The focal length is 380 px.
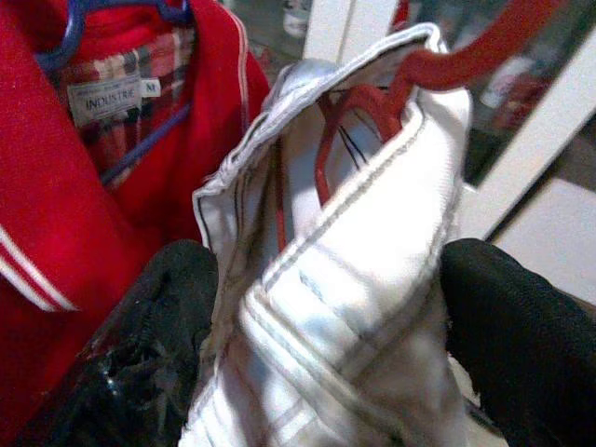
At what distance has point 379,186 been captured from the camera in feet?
0.280

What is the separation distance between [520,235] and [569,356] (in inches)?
28.02

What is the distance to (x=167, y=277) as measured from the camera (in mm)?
78

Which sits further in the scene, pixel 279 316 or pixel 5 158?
pixel 5 158

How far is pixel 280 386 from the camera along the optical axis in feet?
0.297

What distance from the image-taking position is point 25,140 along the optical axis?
134 millimetres

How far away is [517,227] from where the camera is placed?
667 mm

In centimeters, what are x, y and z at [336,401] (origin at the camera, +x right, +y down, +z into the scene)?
(0.8, 4.0, 8.0)

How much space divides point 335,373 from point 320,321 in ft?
0.037

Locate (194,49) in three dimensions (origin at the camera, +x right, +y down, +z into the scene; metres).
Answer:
(-0.074, -0.120, 0.268)

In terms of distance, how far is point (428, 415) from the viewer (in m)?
0.082

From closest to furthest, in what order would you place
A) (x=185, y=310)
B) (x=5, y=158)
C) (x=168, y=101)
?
(x=185, y=310) < (x=5, y=158) < (x=168, y=101)

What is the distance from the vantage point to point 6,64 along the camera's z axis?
0.124 m

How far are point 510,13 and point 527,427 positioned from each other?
2.86 inches

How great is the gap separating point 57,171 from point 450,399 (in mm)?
157

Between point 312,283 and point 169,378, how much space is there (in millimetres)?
36

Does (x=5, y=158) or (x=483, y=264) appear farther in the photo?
(x=5, y=158)

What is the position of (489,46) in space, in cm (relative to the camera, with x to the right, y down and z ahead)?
(3.4, -3.0, 6.6)

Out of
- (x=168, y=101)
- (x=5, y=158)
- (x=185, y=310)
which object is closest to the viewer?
(x=185, y=310)

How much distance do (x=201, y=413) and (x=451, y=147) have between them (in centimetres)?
10.8

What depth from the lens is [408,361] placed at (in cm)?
8.1

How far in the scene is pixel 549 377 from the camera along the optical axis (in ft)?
0.204
